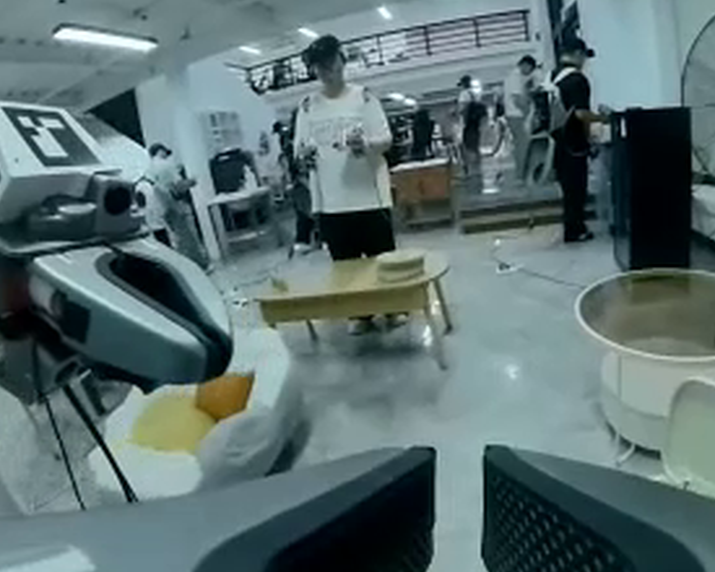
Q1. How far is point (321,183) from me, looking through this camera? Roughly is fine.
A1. 7 feet

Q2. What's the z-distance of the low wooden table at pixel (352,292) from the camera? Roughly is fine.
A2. 6 feet

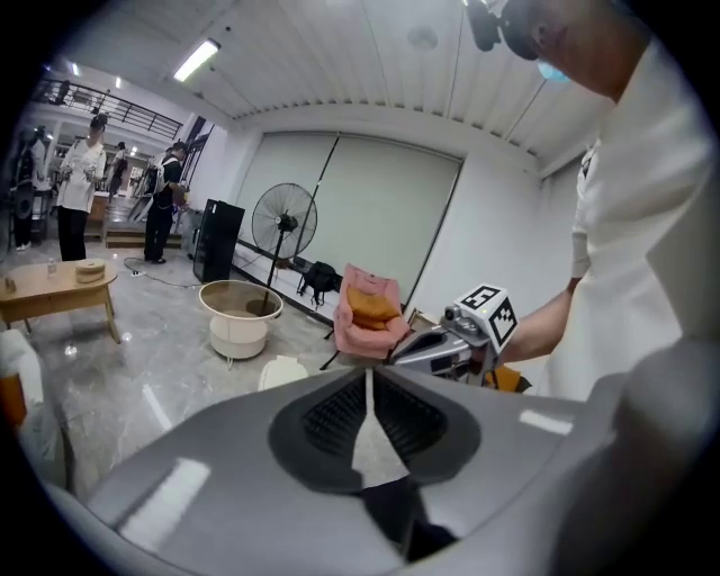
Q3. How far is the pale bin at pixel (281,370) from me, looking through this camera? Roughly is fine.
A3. 2 feet

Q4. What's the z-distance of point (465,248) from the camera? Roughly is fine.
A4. 5 feet

